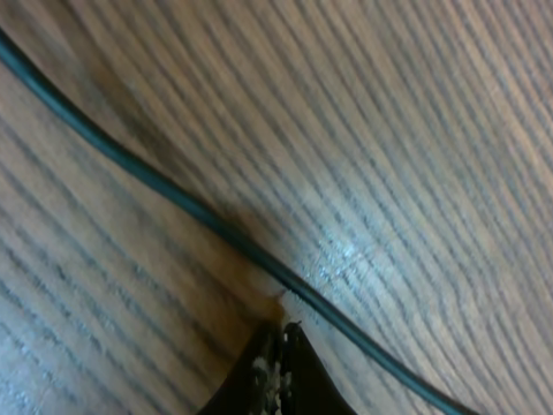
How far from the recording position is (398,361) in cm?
10.8

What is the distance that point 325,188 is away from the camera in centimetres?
9.9

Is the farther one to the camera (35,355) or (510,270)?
(510,270)

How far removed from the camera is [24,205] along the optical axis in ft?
0.285

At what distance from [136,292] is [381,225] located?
0.218 feet

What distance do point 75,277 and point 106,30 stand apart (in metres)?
0.058

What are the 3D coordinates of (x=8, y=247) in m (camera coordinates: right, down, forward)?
(-0.062, 0.009, 0.087)

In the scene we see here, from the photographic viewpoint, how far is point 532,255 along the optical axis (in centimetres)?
11.3

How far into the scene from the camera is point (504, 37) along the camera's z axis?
0.104 meters

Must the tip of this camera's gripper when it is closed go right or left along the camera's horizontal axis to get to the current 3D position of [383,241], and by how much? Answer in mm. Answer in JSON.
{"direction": "right", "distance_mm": 29}

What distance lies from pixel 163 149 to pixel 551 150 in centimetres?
11.2

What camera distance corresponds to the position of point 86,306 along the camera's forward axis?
0.300 feet

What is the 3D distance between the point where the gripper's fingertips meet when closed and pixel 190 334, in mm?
23

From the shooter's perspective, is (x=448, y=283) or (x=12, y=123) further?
(x=448, y=283)

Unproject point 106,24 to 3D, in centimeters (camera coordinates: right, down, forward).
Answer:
(-3.9, -4.2, 8.6)

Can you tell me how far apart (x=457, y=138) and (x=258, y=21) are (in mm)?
63

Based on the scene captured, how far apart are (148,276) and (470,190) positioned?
9.2 cm

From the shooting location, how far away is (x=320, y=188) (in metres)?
0.099

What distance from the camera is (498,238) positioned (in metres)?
0.110

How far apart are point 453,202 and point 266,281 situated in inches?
2.28

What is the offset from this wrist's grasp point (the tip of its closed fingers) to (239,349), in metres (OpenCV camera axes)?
(-0.011, 0.004, 0.004)

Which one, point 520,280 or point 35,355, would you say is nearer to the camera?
point 35,355

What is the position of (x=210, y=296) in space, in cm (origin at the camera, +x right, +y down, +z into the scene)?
(-1.7, 2.3, 9.6)

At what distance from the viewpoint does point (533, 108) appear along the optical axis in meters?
0.108

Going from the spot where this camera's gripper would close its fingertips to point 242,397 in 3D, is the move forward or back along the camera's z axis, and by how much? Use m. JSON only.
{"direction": "back", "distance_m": 0.036}
